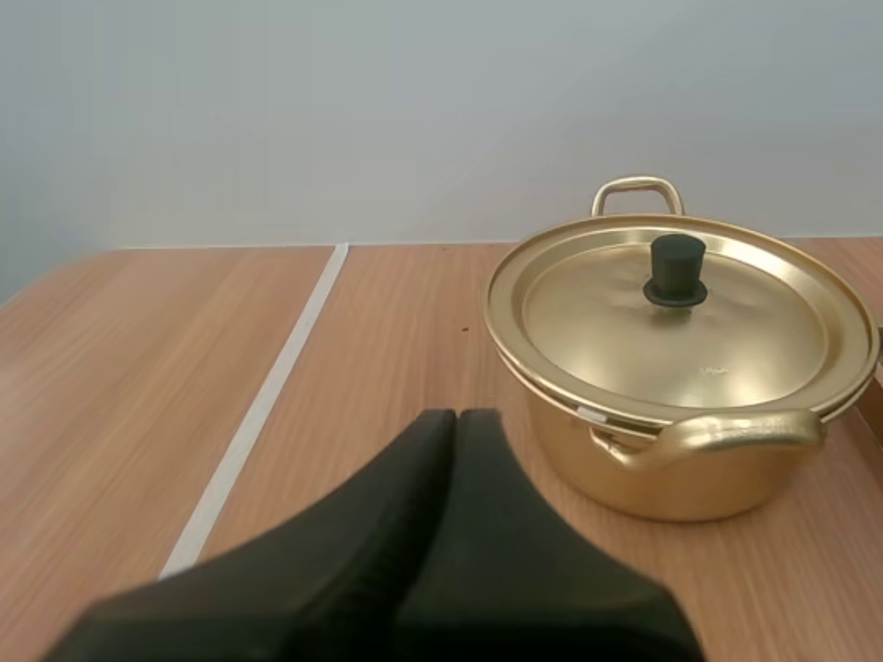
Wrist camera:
Operator: If the black knob gets towed away from the middle of the image, which side goes last, right or left?
Robot: left
Operator: Which half of the photo would you search to find the black knob, right or left?
Robot: right
Operator: Is the strip of image to the left of the pot at pixel (685, 404) narrower than the strip to its right?
Robot: no
